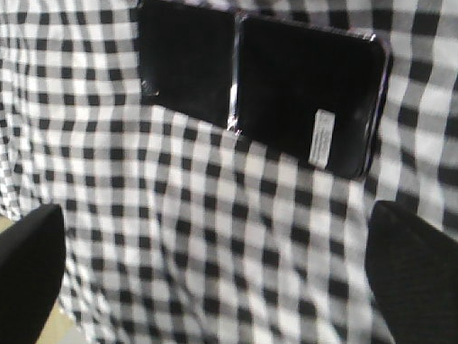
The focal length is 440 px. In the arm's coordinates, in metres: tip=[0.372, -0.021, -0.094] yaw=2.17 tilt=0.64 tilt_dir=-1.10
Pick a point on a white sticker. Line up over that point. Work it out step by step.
White sticker: pixel (321, 138)
Going straight down, the gripper lands at: (365, 132)
Error right in the image ≈ -0.022 m
Error up in the image ≈ -0.009 m
Image right, in the arm's axes = (cos(yaw), sin(yaw)) = (cos(2.17), sin(2.17)) = (-0.564, 0.826)
Image up, in the arm's axes = (-sin(yaw), cos(yaw)) = (-0.826, -0.564)
Move = error right × image right + error up × image up = -0.022 × (-0.564, 0.826) + (-0.009) × (-0.826, -0.564) = (0.020, -0.013) m
New position = tip + move = (0.372, -0.021) + (0.020, -0.013) = (0.392, -0.034) m
Length of the move = √(0.020² + (-0.013)²) = 0.024 m
Lined up to begin with (within 0.02 m)? 0.024 ≥ 0.02, so no
